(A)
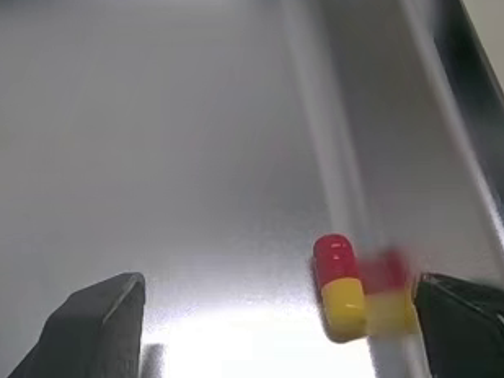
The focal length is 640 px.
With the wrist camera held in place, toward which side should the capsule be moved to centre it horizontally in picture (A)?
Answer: Left
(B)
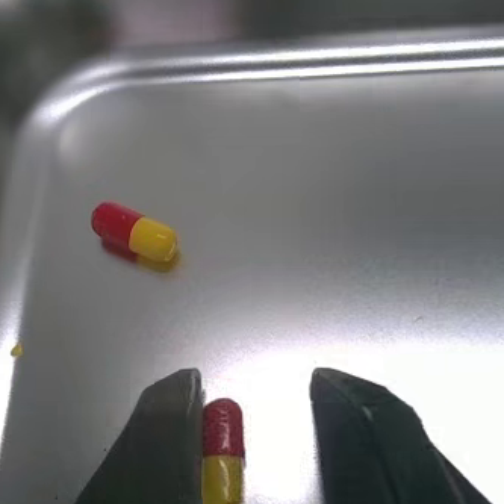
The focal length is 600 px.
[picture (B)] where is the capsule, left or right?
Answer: Left
